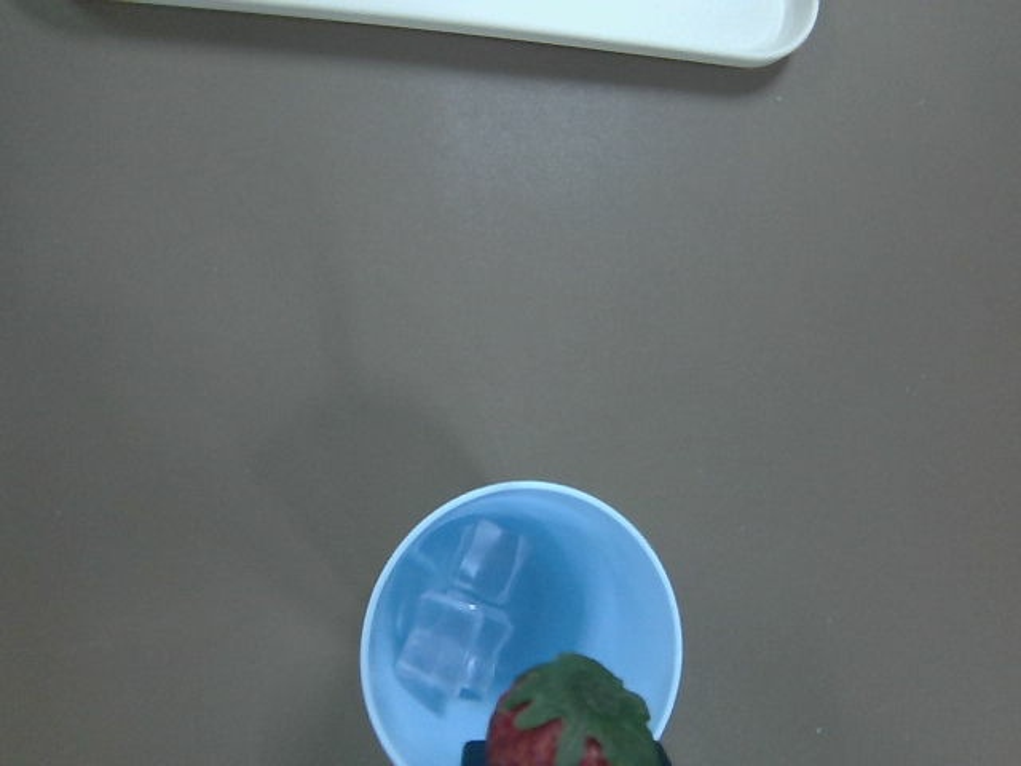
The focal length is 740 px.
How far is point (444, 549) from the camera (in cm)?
23.6
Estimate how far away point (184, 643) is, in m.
0.232
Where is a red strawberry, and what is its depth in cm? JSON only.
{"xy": [568, 714], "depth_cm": 13.0}
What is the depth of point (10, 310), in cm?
23.6
